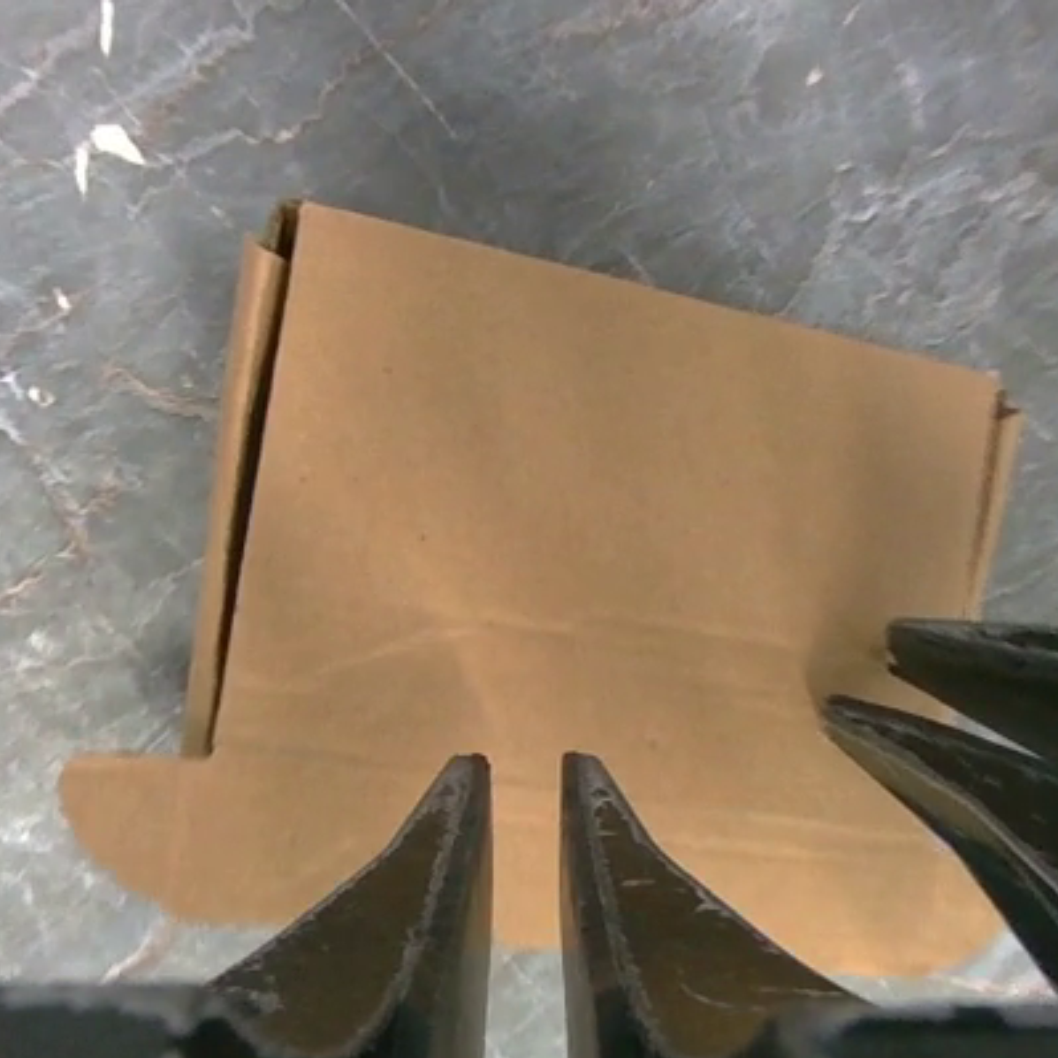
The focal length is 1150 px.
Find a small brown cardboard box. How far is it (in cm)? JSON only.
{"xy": [592, 505], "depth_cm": 17.7}
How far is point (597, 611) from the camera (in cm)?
17.8
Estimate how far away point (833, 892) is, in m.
0.18
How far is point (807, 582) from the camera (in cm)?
18.6
